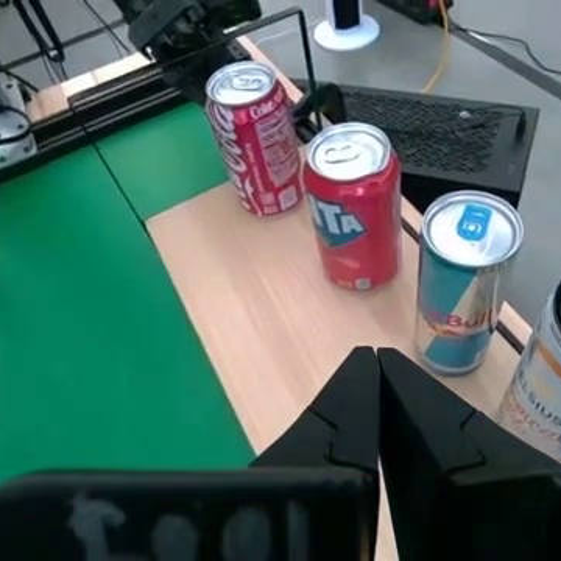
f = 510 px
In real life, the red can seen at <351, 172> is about 0.13m long.
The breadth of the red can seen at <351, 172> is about 0.06m.
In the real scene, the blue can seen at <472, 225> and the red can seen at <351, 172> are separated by 0.09m, point to point.
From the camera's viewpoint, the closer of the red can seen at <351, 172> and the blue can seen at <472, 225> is the blue can.
